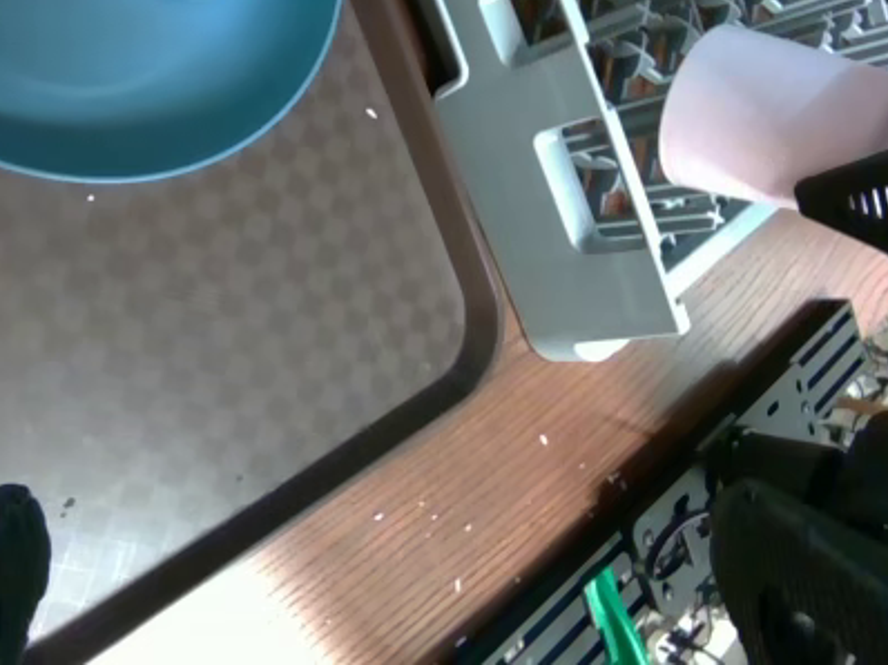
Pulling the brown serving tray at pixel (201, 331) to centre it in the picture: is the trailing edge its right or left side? left
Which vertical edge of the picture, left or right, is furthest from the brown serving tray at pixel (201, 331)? right
